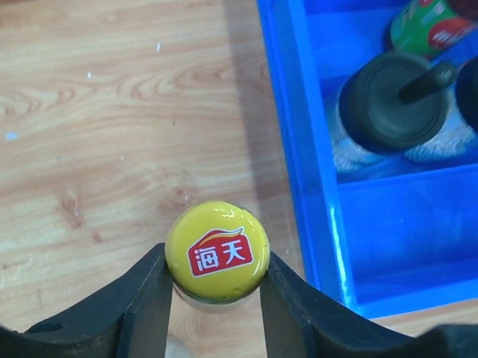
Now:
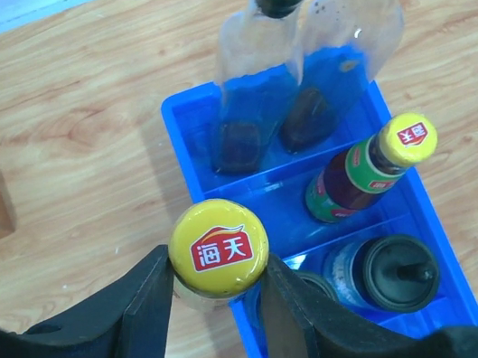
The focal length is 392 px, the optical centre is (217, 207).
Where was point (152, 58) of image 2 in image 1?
out of view
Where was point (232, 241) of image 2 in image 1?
moved
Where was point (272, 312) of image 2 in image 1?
on the gripper
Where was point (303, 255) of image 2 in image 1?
hidden
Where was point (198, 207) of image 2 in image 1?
moved
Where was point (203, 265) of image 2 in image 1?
moved
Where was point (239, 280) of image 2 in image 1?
moved
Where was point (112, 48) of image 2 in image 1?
out of view
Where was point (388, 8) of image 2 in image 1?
out of view
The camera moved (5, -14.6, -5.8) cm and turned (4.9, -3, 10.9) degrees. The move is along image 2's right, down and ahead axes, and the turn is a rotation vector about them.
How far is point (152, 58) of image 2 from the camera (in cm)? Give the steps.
In image 1: out of view, so can't triangulate
Depth ≈ 45.6 cm
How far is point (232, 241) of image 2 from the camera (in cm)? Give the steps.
In image 1: it moved, so can't triangulate
Depth ≈ 12.2 cm
